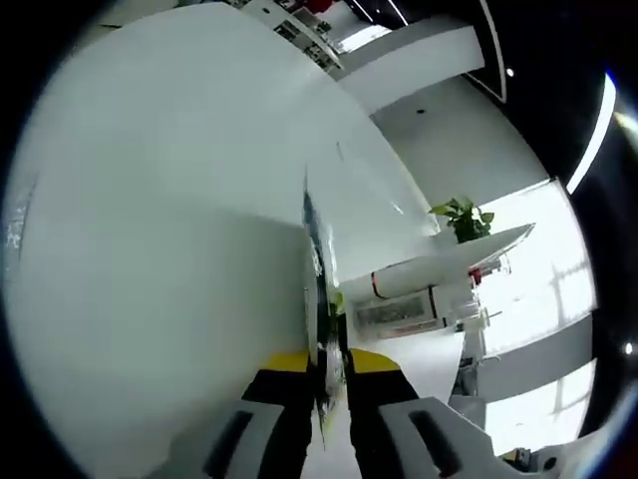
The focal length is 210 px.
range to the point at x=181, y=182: 0.100 m
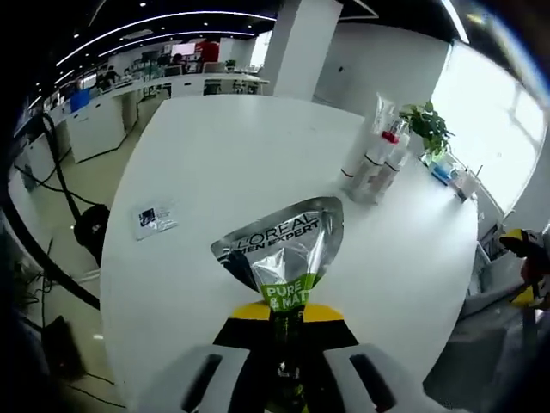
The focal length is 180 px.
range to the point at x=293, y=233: 0.103 m
